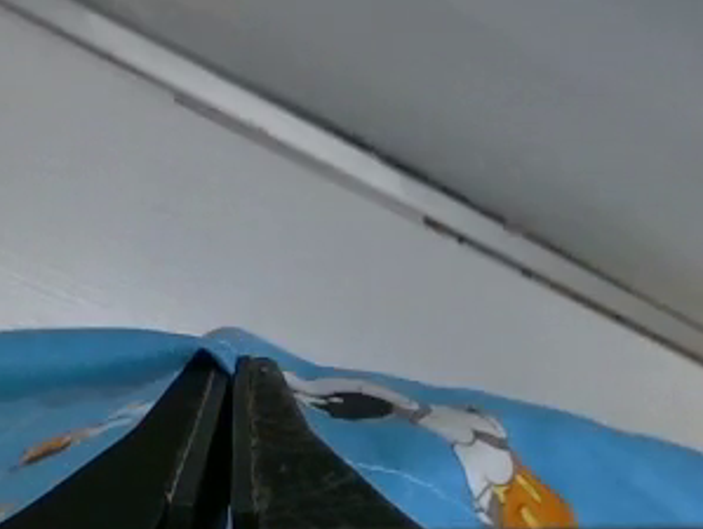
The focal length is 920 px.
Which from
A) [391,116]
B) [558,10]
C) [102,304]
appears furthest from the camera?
[391,116]

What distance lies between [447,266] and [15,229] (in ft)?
0.945

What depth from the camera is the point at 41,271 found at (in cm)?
46.0

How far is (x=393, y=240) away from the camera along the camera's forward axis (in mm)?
598

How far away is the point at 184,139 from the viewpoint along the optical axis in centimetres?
52.0

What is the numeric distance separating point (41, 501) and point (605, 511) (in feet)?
0.578

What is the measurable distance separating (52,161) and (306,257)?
163 millimetres

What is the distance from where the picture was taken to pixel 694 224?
62.3 centimetres

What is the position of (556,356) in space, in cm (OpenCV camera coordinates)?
(14.4, 6.5, 66.9)

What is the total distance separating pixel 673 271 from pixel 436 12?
0.333m

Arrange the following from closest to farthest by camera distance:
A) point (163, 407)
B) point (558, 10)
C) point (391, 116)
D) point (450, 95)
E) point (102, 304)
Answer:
point (163, 407), point (558, 10), point (102, 304), point (450, 95), point (391, 116)

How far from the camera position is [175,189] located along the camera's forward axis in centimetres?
51.2

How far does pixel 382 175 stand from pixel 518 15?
0.575ft

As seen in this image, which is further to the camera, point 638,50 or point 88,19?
point 88,19

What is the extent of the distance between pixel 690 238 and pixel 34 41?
0.442 m

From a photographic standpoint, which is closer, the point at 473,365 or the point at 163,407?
the point at 163,407

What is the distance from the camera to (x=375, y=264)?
0.586 meters

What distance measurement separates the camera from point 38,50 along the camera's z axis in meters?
0.477

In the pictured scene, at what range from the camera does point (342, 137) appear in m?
0.591

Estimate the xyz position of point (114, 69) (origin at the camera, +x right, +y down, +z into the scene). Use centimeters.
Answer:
(-13.2, -10.8, 50.1)

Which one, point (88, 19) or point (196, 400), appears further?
point (88, 19)

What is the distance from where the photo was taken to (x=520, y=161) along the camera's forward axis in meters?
0.588

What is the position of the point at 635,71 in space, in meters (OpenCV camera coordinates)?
(0.141, -0.097, 0.476)
